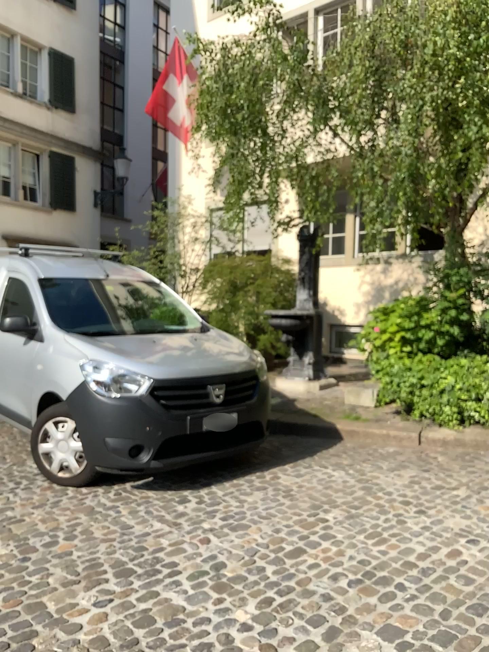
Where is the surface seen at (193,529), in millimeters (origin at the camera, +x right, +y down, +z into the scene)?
(-294, 1162, 3084)

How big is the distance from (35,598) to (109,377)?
1.58 meters

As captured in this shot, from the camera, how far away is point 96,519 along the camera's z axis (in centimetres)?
322

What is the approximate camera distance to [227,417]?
423cm

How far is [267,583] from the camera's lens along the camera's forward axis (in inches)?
99.3

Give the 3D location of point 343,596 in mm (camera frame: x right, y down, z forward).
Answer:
(435, 1203, 2414)

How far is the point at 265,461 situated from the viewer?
437 centimetres

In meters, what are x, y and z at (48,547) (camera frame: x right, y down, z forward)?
(-1.04, 1.18, 2.88)

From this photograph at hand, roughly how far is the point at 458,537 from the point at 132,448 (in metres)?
2.05

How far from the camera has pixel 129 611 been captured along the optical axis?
232cm

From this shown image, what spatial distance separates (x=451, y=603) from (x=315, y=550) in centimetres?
71

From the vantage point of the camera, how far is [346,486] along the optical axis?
3.75 m

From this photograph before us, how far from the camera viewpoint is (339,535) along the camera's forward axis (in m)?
3.00

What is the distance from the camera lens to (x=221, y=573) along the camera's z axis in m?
2.62

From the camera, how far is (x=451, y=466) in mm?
4250
